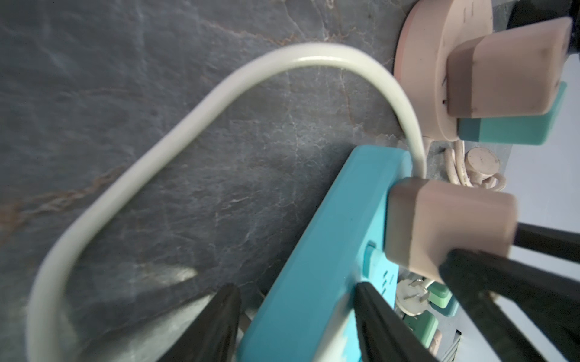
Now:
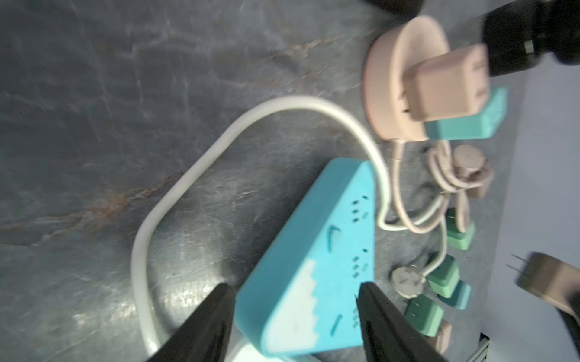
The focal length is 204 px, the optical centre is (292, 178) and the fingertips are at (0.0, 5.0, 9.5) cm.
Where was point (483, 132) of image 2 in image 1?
[545, 137]
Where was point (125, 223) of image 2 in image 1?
[20, 256]
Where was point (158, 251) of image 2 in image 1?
[88, 294]
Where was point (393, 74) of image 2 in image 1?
[440, 50]
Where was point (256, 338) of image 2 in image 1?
out of view
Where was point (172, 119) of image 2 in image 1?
[113, 76]
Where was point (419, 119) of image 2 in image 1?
[458, 114]
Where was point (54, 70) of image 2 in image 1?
out of view
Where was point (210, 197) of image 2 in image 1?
[181, 208]
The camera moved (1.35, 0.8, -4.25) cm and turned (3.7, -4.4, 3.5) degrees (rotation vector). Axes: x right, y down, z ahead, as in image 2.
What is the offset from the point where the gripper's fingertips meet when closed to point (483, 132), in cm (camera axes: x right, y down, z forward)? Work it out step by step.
In image 1: (545, 137)
Lens distortion: small
Corrected for the turn = (545, 137) rotated by (-3.7, 4.4, -3.5) degrees = (582, 130)
Shift in x = 582 − 483 = 99 px
Pixels from centre = 582 − 292 = 290 px
Depth = (focal length × move right − pixels from centre × move ahead) / shift = (204 × 1.35 − 290 × (-4.25)) / 99 = (275.4 − (-1232.5)) / 99 = 1507.9 / 99 = 15.2 cm
Right of the camera ≈ 14.3 cm
Down from the camera ≈ -3.2 cm
Offset = (right, down, depth) − fingertips = (14.3, -3.2, 15.2) − (0.0, 5.0, 9.5) = (14.3, -8.2, 5.7) cm
Between the fingers? no
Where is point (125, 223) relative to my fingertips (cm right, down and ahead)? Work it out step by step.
In image 1: (20, 256)
Lens distortion: small
Corrected for the turn = (20, 256) rotated by (-3.7, 4.4, -3.5) degrees = (58, 279)
Shift in x = 58 − 125 = -67 px
Pixels from centre = 58 − 292 = -234 px
Depth = (focal length × move right − pixels from centre × move ahead) / shift = (204 × 1.35 − (-234) × (-4.25)) / (-67) = (275.4 − 994.5) / (-67) = -719.1 / (-67) = 10.7 cm
Right of the camera ≈ -8.8 cm
Down from the camera ≈ 2.2 cm
Offset = (right, down, depth) − fingertips = (-8.8, 2.2, 10.7) − (0.0, 5.0, 9.5) = (-8.8, -2.8, 1.2) cm
Between the fingers? no
